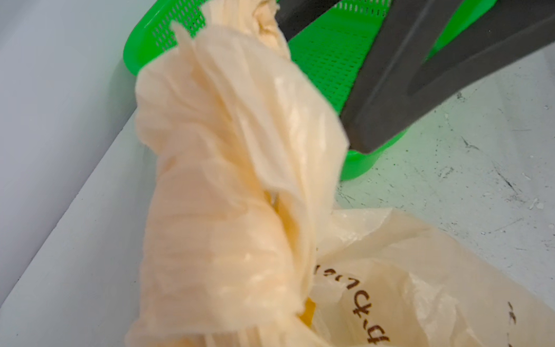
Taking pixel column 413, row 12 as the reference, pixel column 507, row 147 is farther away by 12.0 inches.
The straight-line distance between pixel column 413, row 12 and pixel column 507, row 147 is 13.9 inches.
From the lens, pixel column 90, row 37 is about 18.7 inches away.
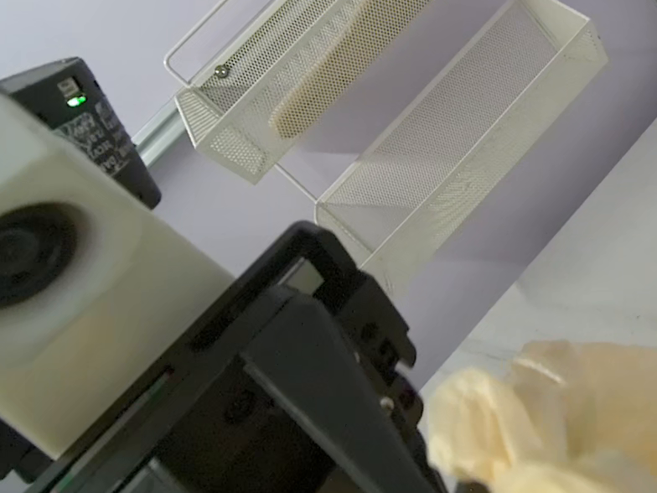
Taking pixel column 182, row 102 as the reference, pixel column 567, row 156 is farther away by 4.2 inches.
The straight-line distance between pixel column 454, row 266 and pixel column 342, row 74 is 12.0 inches.
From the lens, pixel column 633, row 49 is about 24.6 inches away.
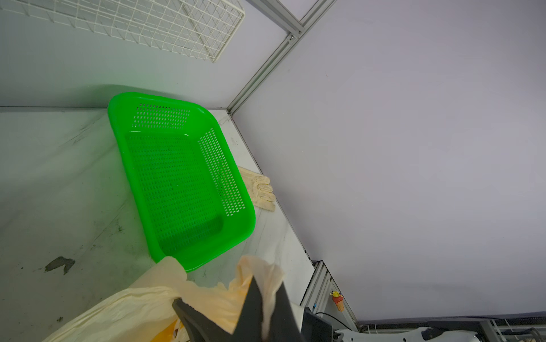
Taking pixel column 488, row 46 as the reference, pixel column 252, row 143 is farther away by 15.4 inches.
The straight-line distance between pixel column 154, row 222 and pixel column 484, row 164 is 32.7 inches.
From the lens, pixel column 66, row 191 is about 13.8 inches away.
